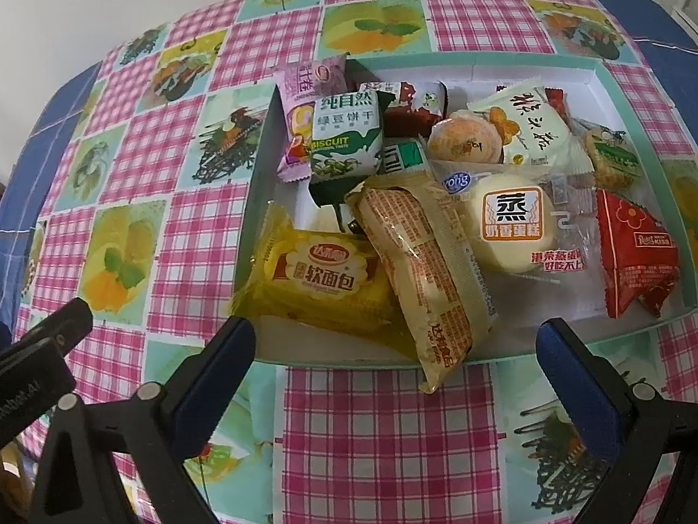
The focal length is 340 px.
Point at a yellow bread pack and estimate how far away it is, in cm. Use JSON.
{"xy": [323, 279], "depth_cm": 16.5}
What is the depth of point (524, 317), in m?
0.186
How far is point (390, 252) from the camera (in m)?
0.153
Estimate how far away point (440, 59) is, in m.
0.263
